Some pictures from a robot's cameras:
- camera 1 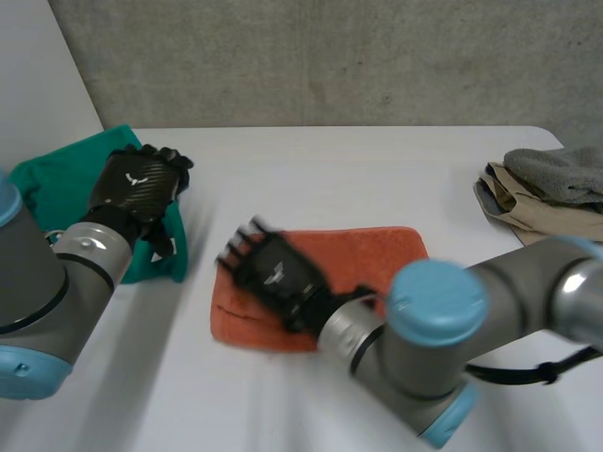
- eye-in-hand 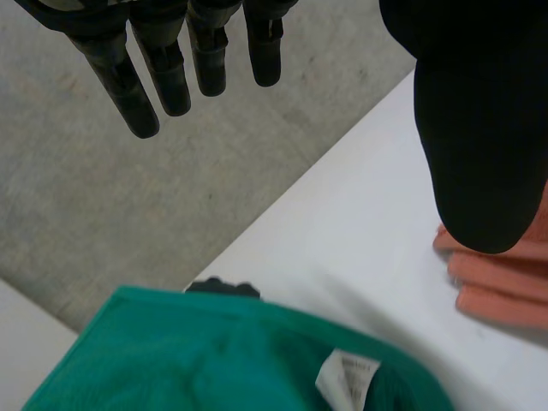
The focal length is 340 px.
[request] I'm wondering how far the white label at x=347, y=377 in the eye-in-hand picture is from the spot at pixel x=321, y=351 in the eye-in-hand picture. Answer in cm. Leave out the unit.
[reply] 4.5
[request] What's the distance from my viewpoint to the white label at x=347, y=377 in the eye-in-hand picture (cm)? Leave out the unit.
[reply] 20.1
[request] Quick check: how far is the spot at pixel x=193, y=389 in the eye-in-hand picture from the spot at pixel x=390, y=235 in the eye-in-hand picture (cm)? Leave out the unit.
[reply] 23.7
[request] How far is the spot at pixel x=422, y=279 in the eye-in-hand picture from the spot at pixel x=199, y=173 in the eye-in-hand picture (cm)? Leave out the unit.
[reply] 48.0
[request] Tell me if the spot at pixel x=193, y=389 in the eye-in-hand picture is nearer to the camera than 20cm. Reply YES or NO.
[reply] NO
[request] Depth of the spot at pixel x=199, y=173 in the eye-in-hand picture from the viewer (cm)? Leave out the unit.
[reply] 65.8
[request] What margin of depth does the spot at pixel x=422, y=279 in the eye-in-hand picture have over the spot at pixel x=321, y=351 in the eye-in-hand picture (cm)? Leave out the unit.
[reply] 3.9
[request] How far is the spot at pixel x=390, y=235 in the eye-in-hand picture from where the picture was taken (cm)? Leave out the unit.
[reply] 35.7
